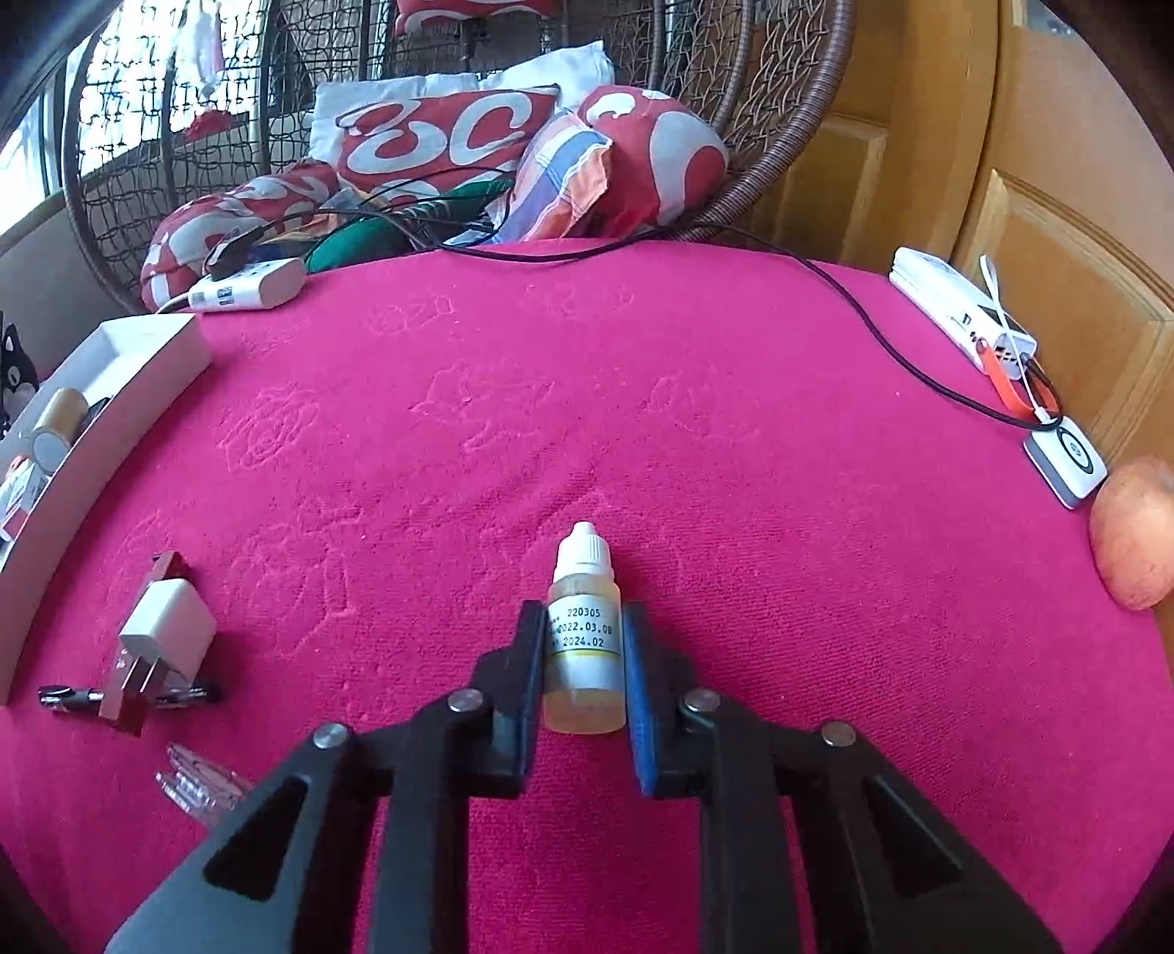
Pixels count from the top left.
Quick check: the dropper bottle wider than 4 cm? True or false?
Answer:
False
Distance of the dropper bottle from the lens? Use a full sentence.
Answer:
The depth of the dropper bottle is 10.7 cm.
